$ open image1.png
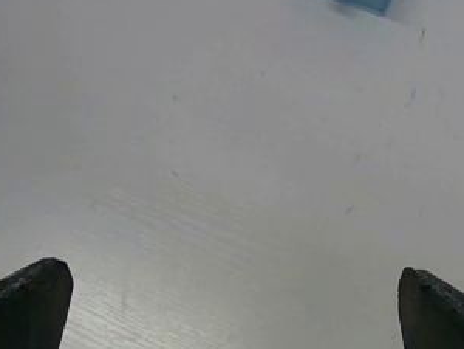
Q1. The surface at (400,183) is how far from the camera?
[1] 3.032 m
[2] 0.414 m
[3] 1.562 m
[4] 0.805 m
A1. [2] 0.414 m

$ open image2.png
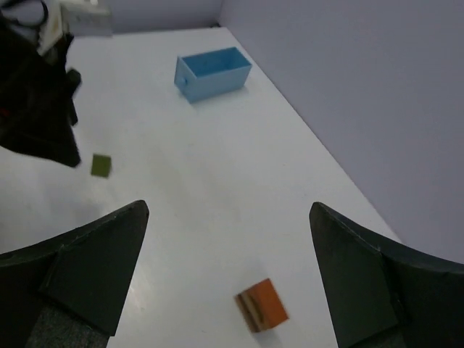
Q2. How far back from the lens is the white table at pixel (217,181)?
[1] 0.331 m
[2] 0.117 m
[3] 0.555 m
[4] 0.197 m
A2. [3] 0.555 m

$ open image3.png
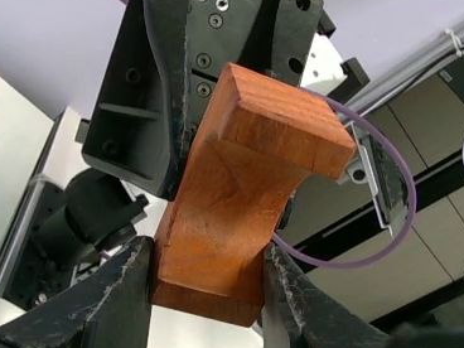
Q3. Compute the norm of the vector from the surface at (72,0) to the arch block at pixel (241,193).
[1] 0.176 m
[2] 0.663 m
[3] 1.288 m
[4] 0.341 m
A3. [2] 0.663 m

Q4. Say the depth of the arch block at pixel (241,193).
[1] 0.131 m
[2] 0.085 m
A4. [1] 0.131 m

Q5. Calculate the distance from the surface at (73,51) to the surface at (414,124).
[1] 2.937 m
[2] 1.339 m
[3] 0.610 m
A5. [1] 2.937 m

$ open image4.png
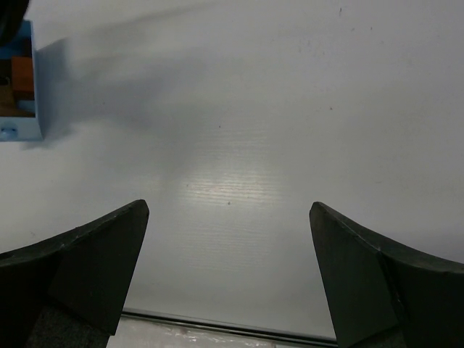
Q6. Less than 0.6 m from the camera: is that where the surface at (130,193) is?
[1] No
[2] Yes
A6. [2] Yes

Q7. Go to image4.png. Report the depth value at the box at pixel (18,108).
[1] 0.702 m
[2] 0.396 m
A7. [2] 0.396 m

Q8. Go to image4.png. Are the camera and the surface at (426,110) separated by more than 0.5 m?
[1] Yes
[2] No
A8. [2] No

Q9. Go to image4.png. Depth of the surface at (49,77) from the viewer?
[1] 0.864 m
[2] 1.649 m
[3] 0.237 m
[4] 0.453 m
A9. [4] 0.453 m

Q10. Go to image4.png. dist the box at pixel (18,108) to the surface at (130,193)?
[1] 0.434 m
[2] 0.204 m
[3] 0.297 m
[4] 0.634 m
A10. [2] 0.204 m

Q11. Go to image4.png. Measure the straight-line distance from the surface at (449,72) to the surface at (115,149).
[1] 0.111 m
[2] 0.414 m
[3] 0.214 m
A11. [2] 0.414 m

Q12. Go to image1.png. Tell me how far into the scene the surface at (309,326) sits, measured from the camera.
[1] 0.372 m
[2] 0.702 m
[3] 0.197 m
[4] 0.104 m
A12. [1] 0.372 m

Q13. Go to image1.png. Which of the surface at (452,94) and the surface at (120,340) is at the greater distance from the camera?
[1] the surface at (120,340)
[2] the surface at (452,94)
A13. [2] the surface at (452,94)

